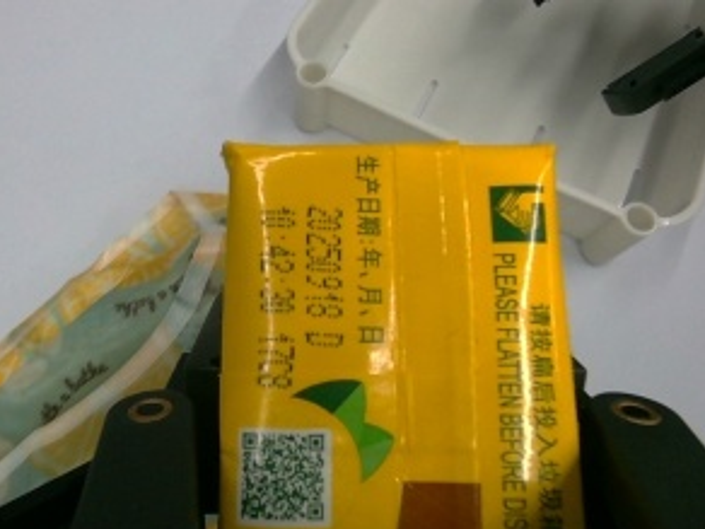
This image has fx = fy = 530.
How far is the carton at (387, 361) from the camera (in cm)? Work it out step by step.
True span: about 4.7 cm
Endpoints: (223, 361), (571, 361)
Apparent span = 571 - 223 = 348 px
Depth = focal length * true span / apparent span = 530 * 4.7 / 348 = 7.2 cm
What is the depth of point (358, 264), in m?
0.071
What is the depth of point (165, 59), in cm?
29.5
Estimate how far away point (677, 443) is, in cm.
6.4
